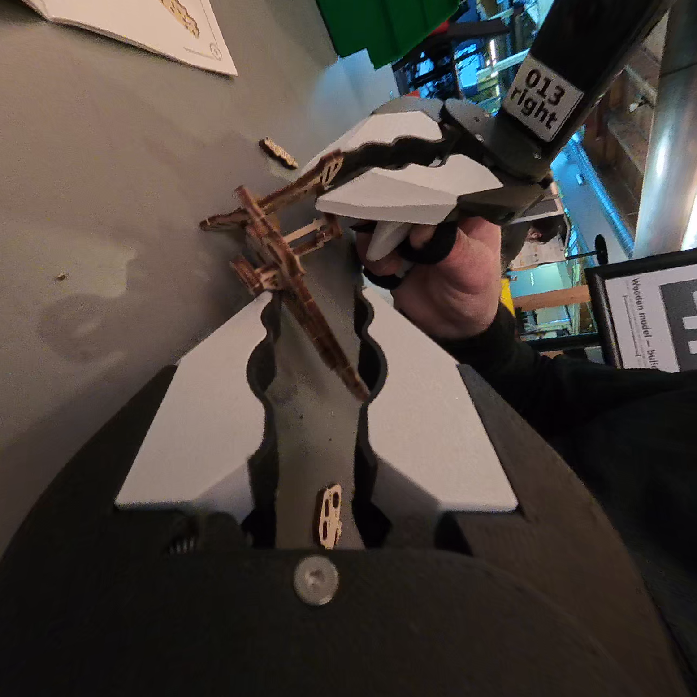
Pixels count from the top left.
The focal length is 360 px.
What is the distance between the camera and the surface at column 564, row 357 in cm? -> 44.9
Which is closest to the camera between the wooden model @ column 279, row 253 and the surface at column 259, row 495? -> surface at column 259, row 495
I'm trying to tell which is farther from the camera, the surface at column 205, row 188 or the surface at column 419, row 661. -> surface at column 205, row 188
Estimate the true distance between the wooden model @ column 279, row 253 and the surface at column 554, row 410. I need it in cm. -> 37.3
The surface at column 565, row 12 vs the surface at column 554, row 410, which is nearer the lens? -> surface at column 565, row 12
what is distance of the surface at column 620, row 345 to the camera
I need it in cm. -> 64.2
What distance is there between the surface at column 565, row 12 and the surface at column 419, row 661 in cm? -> 25.3
